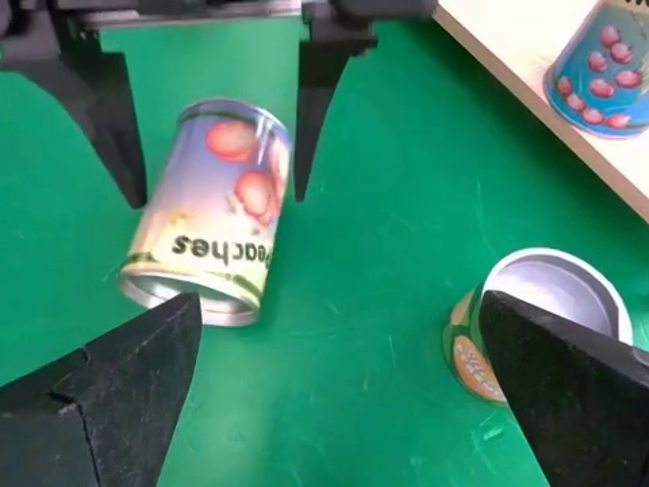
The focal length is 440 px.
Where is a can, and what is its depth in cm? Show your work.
Pixel: (206, 236)
Edge pixels: (154, 193), (276, 227)
Apparent span = √((276 - 154)² + (227 - 193)²) = 127 px
Real span ≈ 6.0 cm
Depth = focal length · real span / apparent span = 440 · 6.0 / 127 = 20.8 cm
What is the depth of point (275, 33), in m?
0.343
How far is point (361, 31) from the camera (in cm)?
16.0
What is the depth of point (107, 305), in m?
0.241
